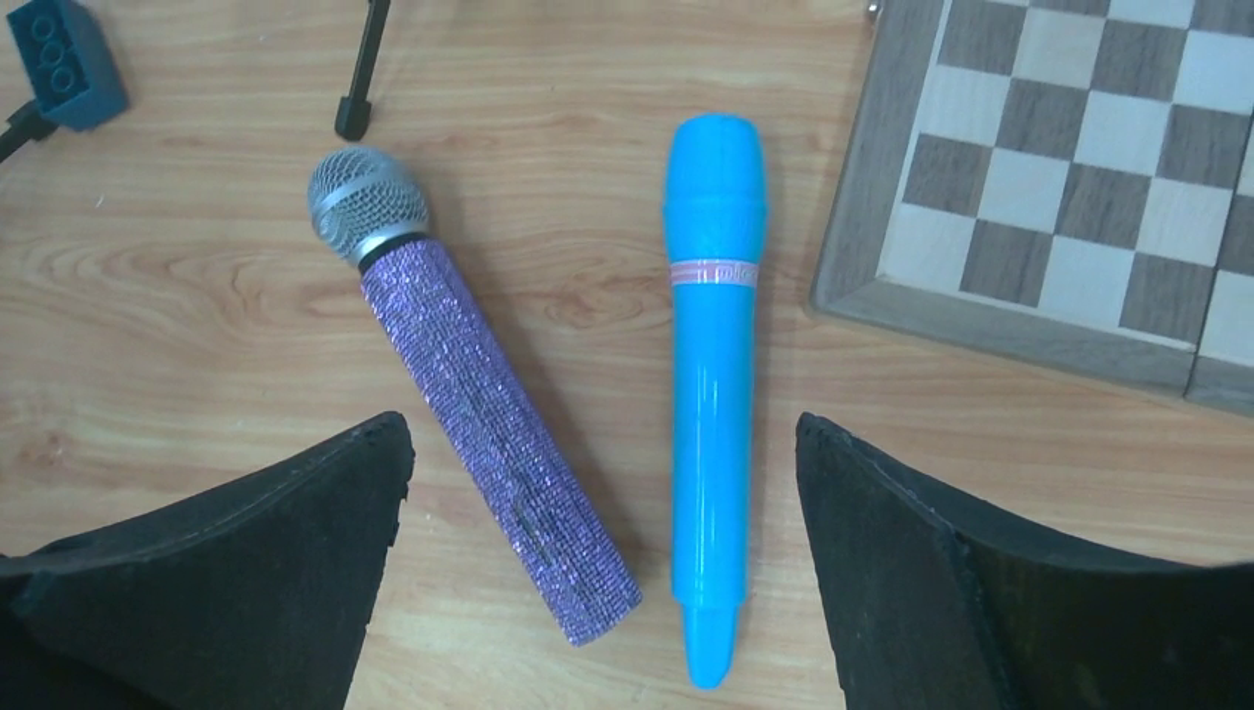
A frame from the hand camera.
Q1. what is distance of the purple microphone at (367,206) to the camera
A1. about 27.0 centimeters

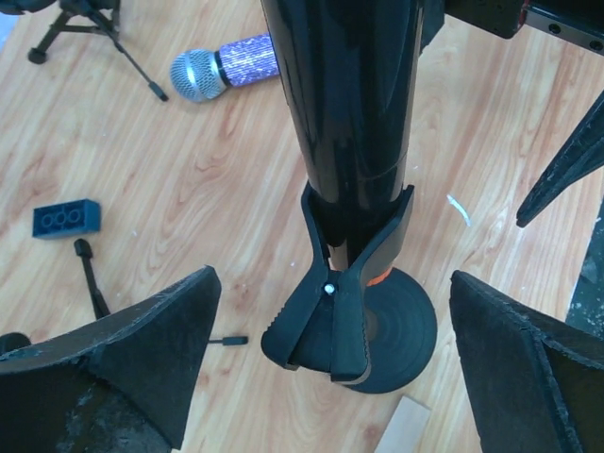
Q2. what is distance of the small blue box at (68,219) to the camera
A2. about 41.8 centimeters

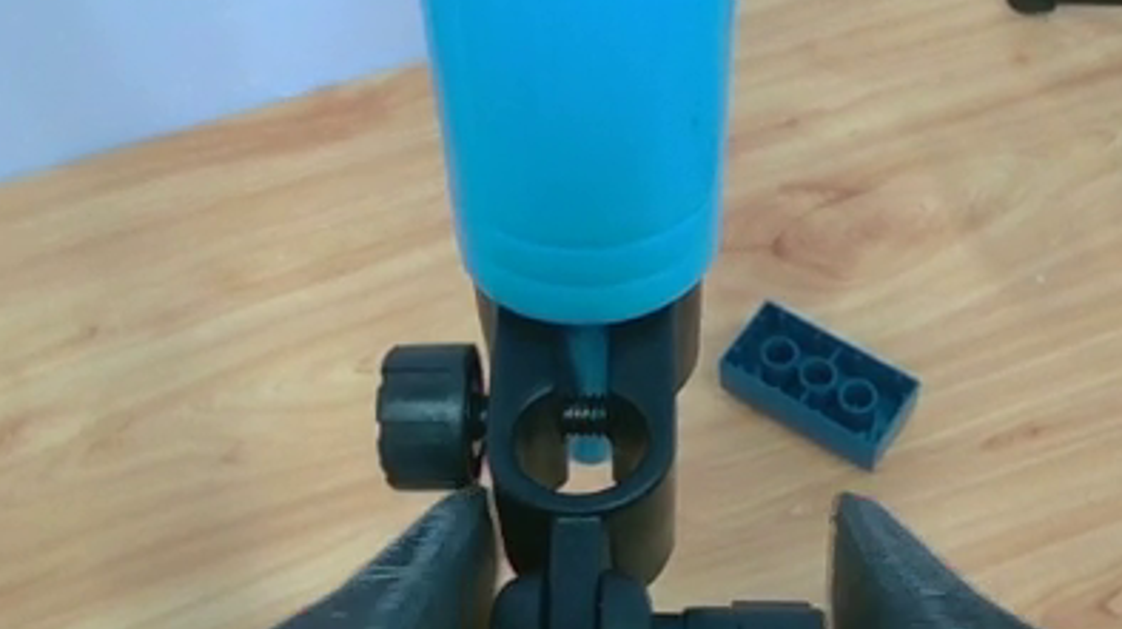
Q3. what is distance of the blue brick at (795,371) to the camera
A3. about 43.8 centimeters

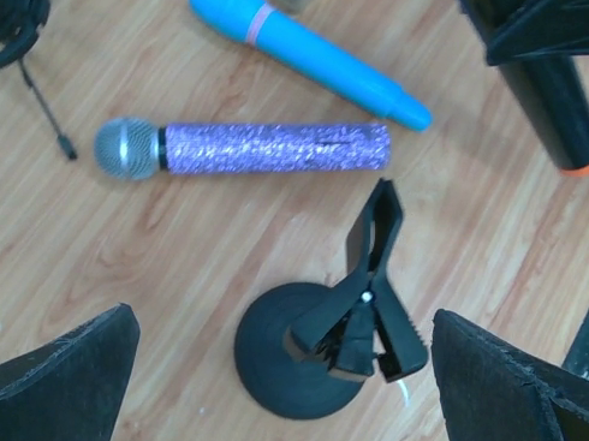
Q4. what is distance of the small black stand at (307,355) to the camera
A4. about 18.9 centimeters

